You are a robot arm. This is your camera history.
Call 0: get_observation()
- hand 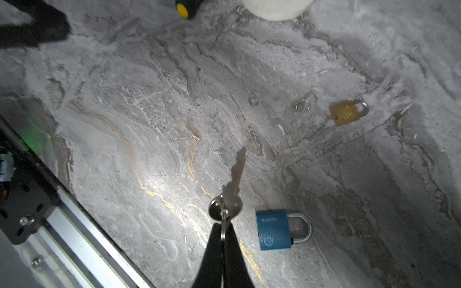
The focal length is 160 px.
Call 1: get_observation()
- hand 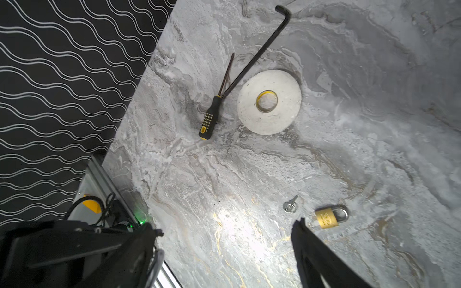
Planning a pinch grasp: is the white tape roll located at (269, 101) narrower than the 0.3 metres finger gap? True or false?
True
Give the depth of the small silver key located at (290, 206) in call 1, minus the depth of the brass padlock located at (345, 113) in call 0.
0.078 metres
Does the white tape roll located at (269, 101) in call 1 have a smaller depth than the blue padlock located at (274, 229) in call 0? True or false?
False
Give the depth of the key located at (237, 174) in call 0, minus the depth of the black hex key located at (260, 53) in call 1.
-0.122 metres
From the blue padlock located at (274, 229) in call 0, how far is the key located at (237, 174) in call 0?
0.071 metres
